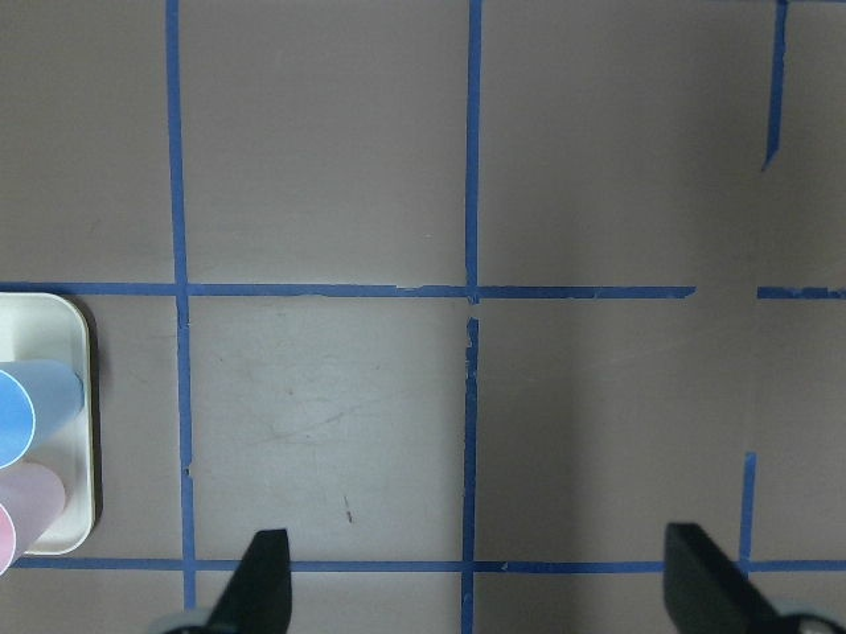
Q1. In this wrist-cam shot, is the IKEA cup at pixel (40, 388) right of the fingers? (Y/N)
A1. N

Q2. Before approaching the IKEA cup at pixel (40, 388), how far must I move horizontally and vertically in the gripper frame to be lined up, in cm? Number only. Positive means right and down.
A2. (-30.0, 2.7)

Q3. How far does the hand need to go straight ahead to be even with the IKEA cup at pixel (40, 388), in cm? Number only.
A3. 28.7

